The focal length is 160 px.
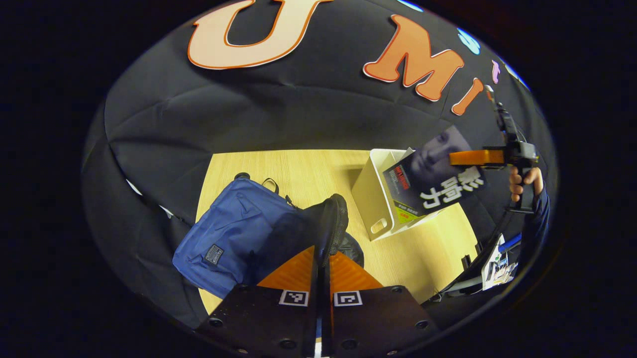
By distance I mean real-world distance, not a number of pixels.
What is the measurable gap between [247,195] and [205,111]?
0.32 metres

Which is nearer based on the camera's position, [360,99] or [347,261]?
[347,261]

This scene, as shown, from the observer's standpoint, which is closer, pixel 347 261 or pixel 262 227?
pixel 347 261

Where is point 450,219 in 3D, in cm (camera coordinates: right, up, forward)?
(62.8, -19.4, 53.4)

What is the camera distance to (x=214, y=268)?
21.4 cm

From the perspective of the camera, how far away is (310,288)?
75 mm

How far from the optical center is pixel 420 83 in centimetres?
33.4

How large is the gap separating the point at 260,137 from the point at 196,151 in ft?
0.91

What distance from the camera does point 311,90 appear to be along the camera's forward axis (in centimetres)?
36.3

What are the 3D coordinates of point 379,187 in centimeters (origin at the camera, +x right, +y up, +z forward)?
(16.5, -1.3, 39.1)

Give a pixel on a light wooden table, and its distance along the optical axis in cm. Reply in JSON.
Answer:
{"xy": [298, 169], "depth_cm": 59.1}

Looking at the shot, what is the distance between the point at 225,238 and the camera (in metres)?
0.26

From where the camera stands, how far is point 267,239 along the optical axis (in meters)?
0.30

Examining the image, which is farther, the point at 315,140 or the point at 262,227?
the point at 315,140

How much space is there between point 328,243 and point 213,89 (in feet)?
1.50

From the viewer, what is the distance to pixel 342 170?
2.044 feet

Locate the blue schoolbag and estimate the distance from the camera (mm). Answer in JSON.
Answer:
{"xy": [234, 233], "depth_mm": 277}

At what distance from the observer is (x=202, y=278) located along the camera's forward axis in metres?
0.19

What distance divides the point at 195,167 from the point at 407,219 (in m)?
0.79

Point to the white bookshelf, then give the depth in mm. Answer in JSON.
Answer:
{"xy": [373, 199], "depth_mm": 425}
